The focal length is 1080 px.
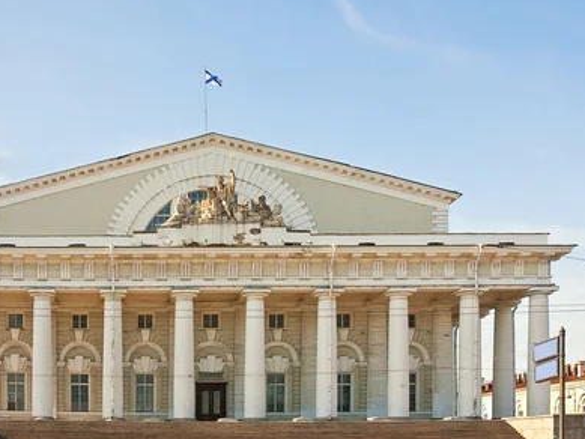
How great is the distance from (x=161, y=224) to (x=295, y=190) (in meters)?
7.86

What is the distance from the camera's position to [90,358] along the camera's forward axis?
58790mm

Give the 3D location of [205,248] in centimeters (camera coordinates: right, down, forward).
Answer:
(-435, 146, 5357)

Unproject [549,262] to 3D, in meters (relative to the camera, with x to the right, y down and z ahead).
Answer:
(12.95, 2.17, 54.70)

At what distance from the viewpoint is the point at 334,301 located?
54.4m

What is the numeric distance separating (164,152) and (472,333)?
1882 centimetres

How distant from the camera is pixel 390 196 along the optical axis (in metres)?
59.3

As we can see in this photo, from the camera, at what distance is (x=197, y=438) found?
46.2 m

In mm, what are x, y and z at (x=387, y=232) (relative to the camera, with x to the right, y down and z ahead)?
(5128, 697, 58545)

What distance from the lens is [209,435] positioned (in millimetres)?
46851

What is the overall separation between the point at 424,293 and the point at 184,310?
42.1 feet

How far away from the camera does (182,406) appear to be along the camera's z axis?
5397 centimetres

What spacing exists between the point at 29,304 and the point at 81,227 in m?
5.23

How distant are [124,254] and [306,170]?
11.4 meters

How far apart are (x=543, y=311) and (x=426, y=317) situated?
8092 mm

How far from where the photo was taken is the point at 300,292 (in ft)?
181

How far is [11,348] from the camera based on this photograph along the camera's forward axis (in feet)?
192

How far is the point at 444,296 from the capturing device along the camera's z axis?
2275 inches
